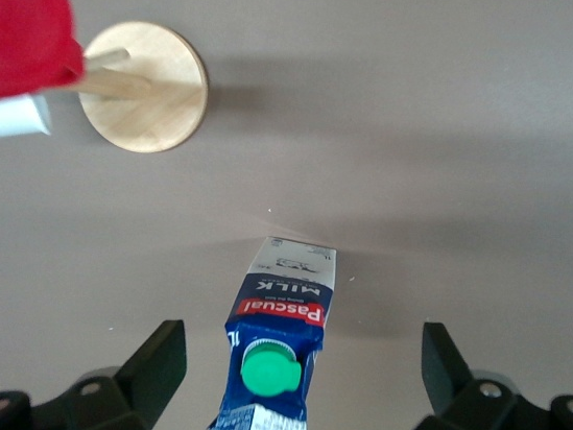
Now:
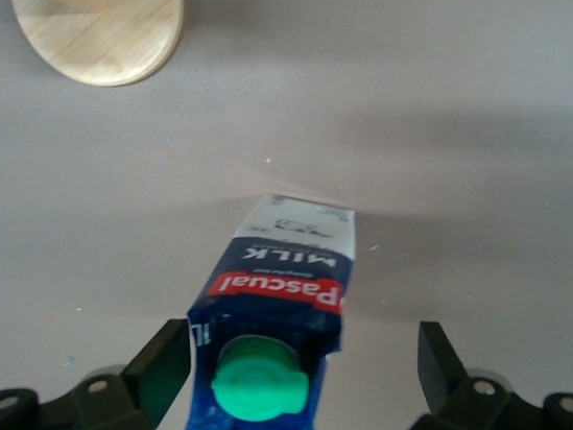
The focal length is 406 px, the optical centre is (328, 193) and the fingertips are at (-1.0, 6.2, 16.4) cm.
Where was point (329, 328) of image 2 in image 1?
[315, 336]
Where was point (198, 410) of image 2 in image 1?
[231, 389]
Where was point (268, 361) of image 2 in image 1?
[275, 356]
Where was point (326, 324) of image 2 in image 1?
[313, 333]
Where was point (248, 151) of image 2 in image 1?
[254, 203]
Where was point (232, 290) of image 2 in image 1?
[252, 311]
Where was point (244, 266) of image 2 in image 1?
[258, 294]
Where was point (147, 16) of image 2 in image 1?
[180, 102]
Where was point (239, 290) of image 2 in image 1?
[256, 311]
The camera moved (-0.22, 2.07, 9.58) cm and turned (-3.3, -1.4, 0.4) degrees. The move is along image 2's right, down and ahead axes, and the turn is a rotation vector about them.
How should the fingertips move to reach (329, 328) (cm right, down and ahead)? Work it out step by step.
Same point in image 1: (315, 336)
Lens distortion: small, but the point shifts too little to triangulate reliably
Depth ≈ 15.9 cm
Right of the camera = (x - centre x) × depth / focal length = (329 - 328) × 15.9 / 406 = 0.0 cm
Down from the camera = (y - centre y) × depth / focal length = (328 - 193) × 15.9 / 406 = 5.3 cm
From the fingertips = (right, down, depth) - fingertips = (0.0, 5.3, 15.9) - (-1.0, 6.2, 16.4) = (1.0, -0.9, -0.5) cm
Between the fingers? yes
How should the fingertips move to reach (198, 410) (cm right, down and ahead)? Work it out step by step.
Same point in image 1: (231, 389)
Lens distortion: small
Without the rotation = (231, 389) rotated by (3.3, 1.4, -0.4) degrees = (245, 361)
Shift in y = 361 - 410 = -49 px
Pixels from centre = 361 - 193 = 168 px
Depth = (focal length × move down - pixels from centre × move ahead) / shift = (406 × 2.07 - 168 × 9.58) / (-49) = (840.42 - 1609.44) / (-49) = -769.02 / (-49) = 15.7 cm
Right of the camera = (x - centre x) × depth / focal length = (198 - 328) × 15.7 / 406 = -5.0 cm
Down from the camera = (y - centre y) × depth / focal length = (410 - 193) × 15.7 / 406 = 8.4 cm
From the fingertips = (right, down, depth) - fingertips = (-5.0, 8.4, 15.7) - (-1.0, 6.2, 16.4) = (-4.0, 2.2, -0.7) cm
Between the fingers? no
